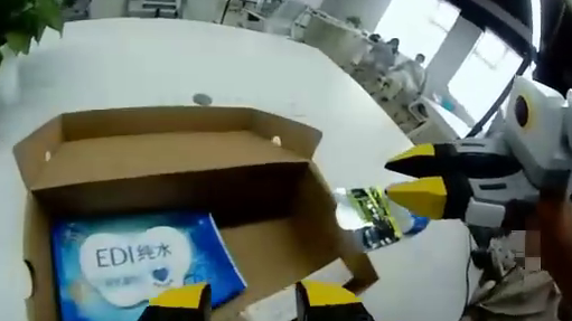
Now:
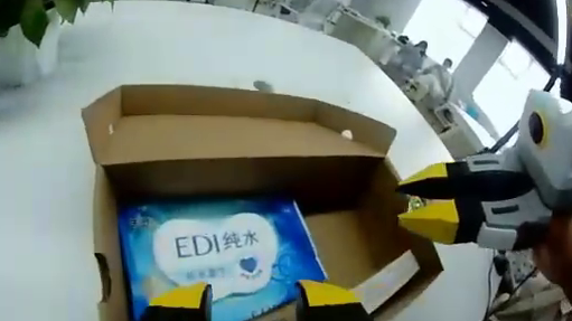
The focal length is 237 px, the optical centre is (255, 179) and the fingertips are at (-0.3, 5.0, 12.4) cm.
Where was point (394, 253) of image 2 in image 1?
[327, 260]
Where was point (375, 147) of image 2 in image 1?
[301, 152]
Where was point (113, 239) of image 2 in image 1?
[44, 252]
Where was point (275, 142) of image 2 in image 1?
[203, 155]
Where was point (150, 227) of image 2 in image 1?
[78, 241]
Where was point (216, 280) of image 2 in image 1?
[129, 288]
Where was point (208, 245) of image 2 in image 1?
[123, 256]
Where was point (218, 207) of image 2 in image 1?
[135, 222]
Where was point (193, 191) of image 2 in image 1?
[115, 208]
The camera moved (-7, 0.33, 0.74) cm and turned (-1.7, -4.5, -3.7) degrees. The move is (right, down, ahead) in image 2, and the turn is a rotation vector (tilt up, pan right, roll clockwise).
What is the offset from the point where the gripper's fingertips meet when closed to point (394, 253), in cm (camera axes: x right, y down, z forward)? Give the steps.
Match in image 1: (327, 260)
Lens distortion: too large to triangulate
Depth by eye: about 23.7 cm
Right of the camera: about 16.5 cm
Down from the camera: about 8.9 cm
From the fingertips = (right, down, depth) - fingertips = (16.5, 8.9, 23.7) - (-0.3, 5.0, 12.4) = (16.8, 3.9, 11.3) cm
Between the fingers? no
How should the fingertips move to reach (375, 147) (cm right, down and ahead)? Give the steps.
Match in image 1: (301, 152)
Lens distortion: too large to triangulate
Depth by eye: about 27.1 cm
Right of the camera: about 15.2 cm
Down from the camera: about -4.1 cm
From the fingertips = (right, down, depth) - fingertips = (15.2, -4.1, 27.1) - (-0.3, 5.0, 12.4) = (15.5, -9.1, 14.7) cm
Between the fingers? no
